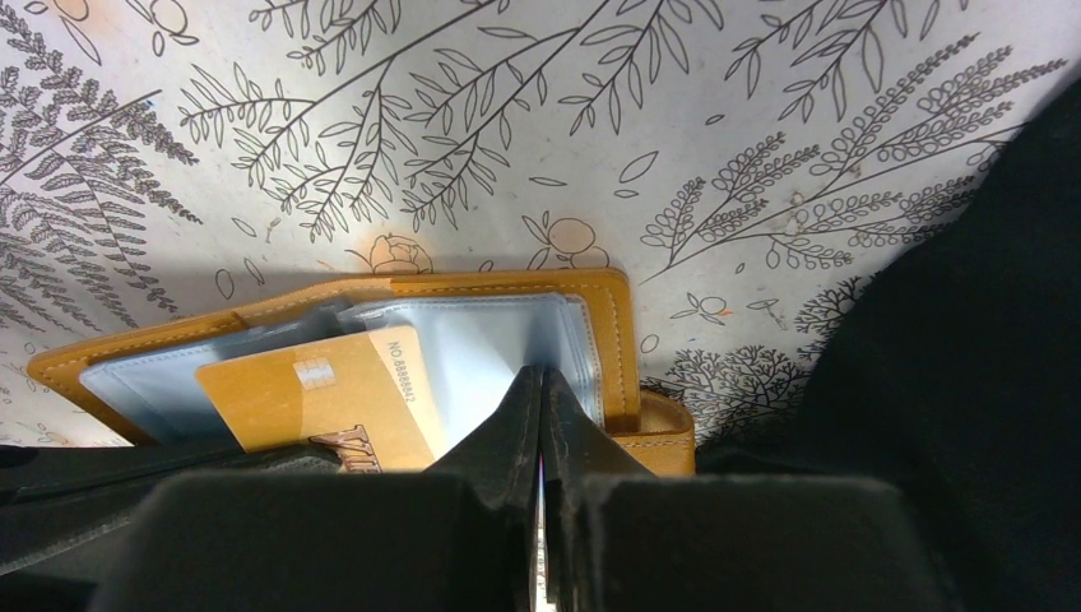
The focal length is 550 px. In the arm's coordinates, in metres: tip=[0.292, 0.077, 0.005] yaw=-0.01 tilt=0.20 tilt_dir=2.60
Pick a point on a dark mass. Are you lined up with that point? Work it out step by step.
Dark mass: pixel (969, 319)
Where the gripper would land: (545, 365)
Offset right in the picture ≈ 0.086 m
Offset up in the picture ≈ 0.042 m
Picture right, in the arm's axes = (cos(yaw), sin(yaw)) = (cos(-0.01), sin(-0.01)) = (1.000, -0.010)
Picture up, in the arm's axes = (-sin(yaw), cos(yaw)) = (0.010, 1.000)
Move = offset right × picture right + offset up × picture up = 0.086 × (1.000, -0.010) + 0.042 × (0.010, 1.000) = (0.086, 0.041) m
New position = tip + move = (0.292, 0.077) + (0.086, 0.041) = (0.378, 0.118) m
Distance to move = √(0.086² + 0.041²) = 0.095 m
Lined up (within 0.02 m)? 0.095 ≥ 0.02, so no
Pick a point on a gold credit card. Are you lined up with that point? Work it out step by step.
Gold credit card: pixel (306, 402)
Where the gripper would land: (545, 365)
Offset right in the picture ≈ -0.063 m
Offset up in the picture ≈ -0.005 m
Picture right, in the arm's axes = (cos(yaw), sin(yaw)) = (cos(-0.01), sin(-0.01)) = (1.000, -0.010)
Picture up, in the arm's axes = (-sin(yaw), cos(yaw)) = (0.010, 1.000)
Move = offset right × picture right + offset up × picture up = -0.063 × (1.000, -0.010) + (-0.005) × (0.010, 1.000) = (-0.063, -0.004) m
New position = tip + move = (0.292, 0.077) + (-0.063, -0.004) = (0.229, 0.073) m
Distance to move = √((-0.063)² + (-0.004)²) = 0.063 m
Lined up (within 0.02 m)? 0.063 ≥ 0.02, so no
